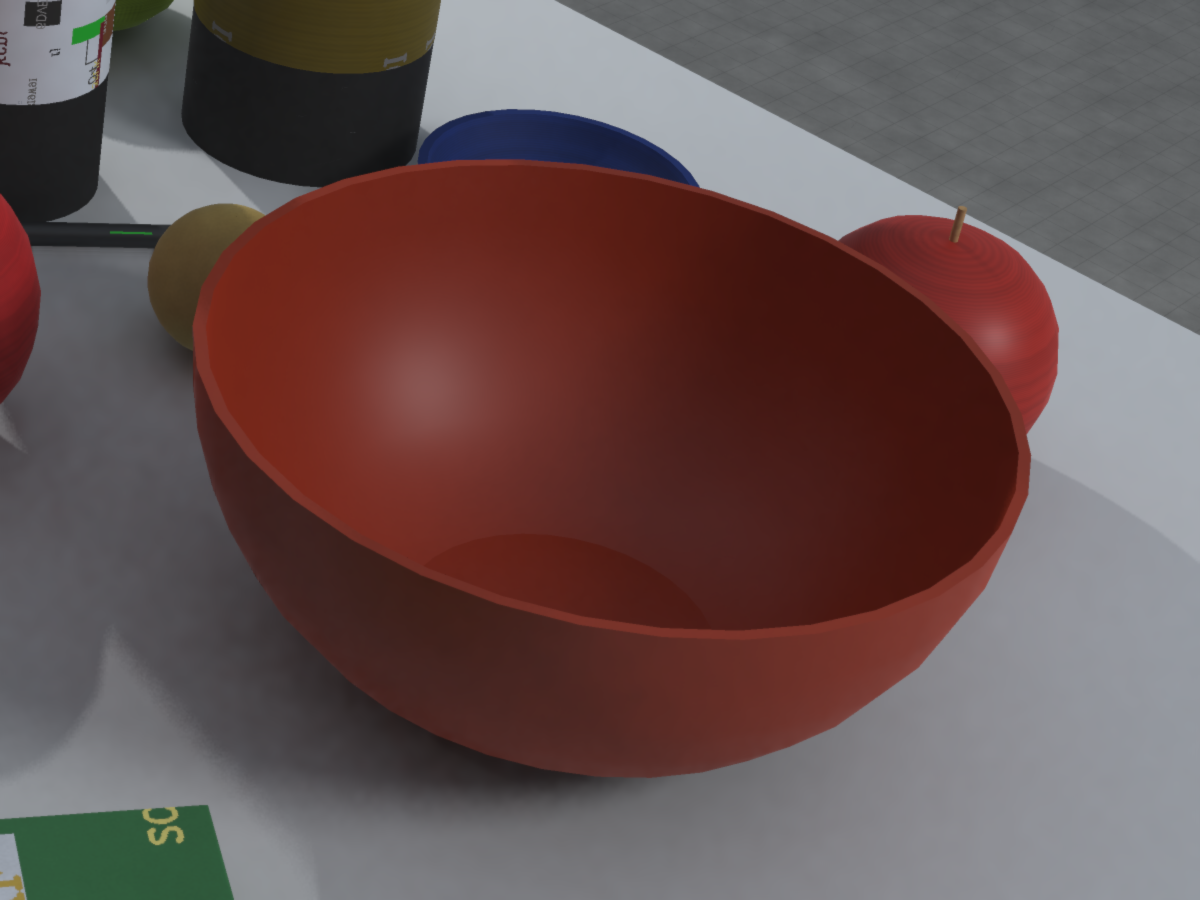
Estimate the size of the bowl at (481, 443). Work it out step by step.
Actual size ≈ 18.4 cm
Opposite edges: (193, 371), (992, 571)
Size in the image = √((992 - 193)² + (571 - 371)²) = 824 px
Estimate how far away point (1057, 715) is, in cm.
71.3
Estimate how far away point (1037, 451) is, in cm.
81.6
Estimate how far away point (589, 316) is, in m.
0.747
